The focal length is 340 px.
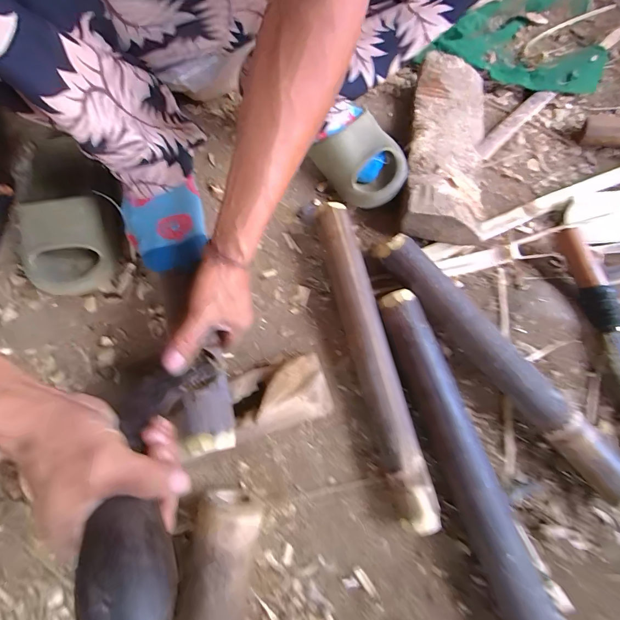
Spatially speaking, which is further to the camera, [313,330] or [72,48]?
[313,330]

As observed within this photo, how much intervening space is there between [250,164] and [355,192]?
21.9 cm

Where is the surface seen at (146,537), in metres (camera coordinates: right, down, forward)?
(-0.089, 0.124, 0.186)

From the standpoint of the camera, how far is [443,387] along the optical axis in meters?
0.382

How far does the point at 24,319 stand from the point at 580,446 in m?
0.672

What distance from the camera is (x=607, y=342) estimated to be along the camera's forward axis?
43.2 centimetres

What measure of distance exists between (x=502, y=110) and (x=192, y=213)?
0.521 meters

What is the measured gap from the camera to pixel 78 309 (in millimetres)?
440

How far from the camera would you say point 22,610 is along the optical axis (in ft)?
1.126

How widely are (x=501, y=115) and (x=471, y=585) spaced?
2.123 feet

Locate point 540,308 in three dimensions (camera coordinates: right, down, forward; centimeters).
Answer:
(29.6, -0.2, 44.0)

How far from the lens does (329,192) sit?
19.67 inches

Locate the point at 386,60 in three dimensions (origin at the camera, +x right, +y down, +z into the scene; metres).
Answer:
(0.086, -0.281, 0.385)

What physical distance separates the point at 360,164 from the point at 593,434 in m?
0.422

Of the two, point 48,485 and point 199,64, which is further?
point 199,64

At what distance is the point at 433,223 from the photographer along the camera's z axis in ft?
1.422

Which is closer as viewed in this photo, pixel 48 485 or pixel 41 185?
pixel 48 485

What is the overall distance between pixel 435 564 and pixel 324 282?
345mm

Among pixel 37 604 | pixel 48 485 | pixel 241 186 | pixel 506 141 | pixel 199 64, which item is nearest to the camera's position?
pixel 48 485

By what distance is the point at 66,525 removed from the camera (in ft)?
0.646

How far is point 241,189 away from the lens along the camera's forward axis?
0.294 m

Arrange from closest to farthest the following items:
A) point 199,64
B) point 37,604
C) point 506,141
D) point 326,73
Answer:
point 326,73 < point 37,604 < point 199,64 < point 506,141

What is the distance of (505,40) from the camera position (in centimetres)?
60.7
